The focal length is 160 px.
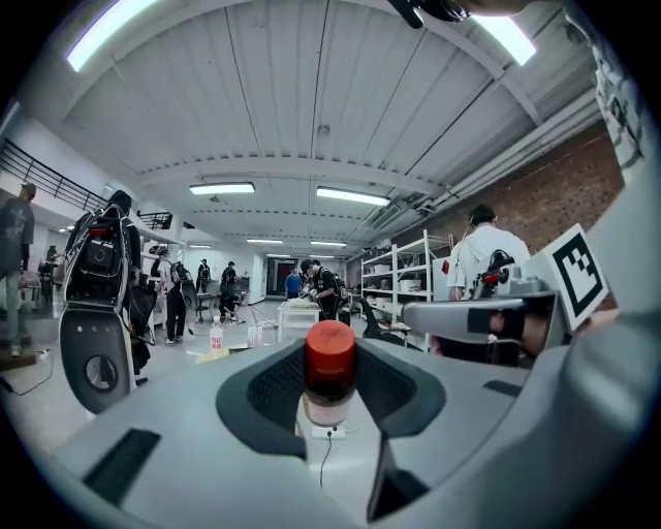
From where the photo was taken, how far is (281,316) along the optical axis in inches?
77.60

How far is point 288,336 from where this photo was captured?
117.34 inches

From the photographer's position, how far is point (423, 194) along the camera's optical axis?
2.522 meters

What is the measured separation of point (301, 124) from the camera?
141.3cm

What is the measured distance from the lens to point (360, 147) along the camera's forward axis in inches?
68.61

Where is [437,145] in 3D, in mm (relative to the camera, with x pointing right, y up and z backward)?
(1403, 1549, -1486)

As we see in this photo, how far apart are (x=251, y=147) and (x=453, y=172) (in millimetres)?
3051

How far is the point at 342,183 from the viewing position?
8.398 feet

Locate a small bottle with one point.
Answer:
[328, 374]

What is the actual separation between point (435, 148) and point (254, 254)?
214.41 inches

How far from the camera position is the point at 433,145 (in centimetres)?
151.1

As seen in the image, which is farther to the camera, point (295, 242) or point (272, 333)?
point (295, 242)

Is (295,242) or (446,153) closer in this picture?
(446,153)

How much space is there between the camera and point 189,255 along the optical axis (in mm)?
4522

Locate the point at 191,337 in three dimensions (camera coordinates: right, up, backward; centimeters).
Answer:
(-248.0, -132.3, -209.6)

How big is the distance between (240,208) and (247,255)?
6.538 feet

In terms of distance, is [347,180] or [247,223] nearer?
[347,180]

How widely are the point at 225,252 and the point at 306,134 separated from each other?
15.753 ft
